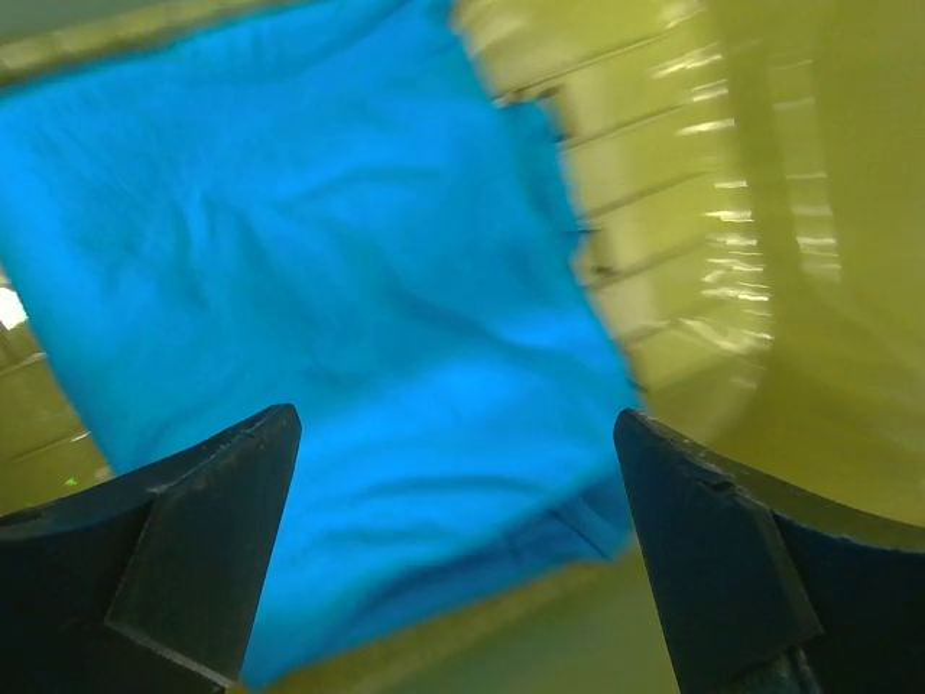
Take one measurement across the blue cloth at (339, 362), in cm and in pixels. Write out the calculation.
Physical span ≈ 24.3 cm
Edges: (215, 30), (434, 614)
Apparent span = √((434 − 215)² + (614 − 30)²) = 624 px
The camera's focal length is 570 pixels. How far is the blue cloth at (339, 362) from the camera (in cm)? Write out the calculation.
Distance = focal length × physical span / apparent span = 570 × 24.3 / 624 = 22.2 cm
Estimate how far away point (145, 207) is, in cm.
19.9
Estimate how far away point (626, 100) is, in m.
0.255
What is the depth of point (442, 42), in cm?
22.1
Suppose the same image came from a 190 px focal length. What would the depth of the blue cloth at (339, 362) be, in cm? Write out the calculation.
Distance = focal length × physical span / apparent span = 190 × 24.3 / 624 = 7.4 cm
